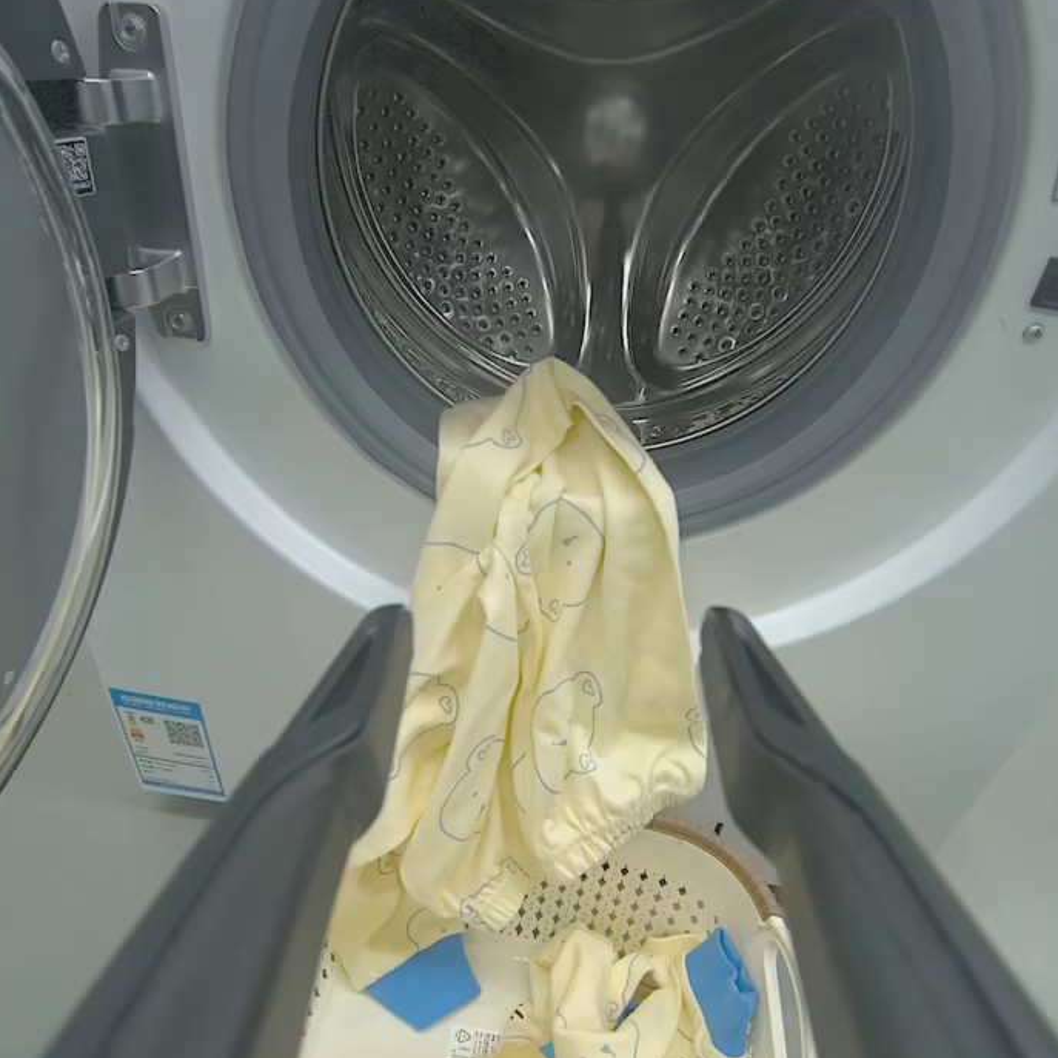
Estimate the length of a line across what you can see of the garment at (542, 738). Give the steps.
True size: about 30.5 cm
Opposite edges: (501, 926), (614, 411)
Apparent size = sqrt((614 - 501)^2 + (926 - 411)^2) = 527 px
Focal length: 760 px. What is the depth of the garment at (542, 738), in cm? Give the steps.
Distance from the camera = focal length * true size / apparent size = 760 * 30.5 / 527 = 44.0 cm
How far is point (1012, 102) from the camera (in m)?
0.278
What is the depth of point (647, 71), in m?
0.316
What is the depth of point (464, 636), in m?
0.396
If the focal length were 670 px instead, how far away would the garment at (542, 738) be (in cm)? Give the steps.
Distance from the camera = focal length * true size / apparent size = 670 * 30.5 / 527 = 38.8 cm
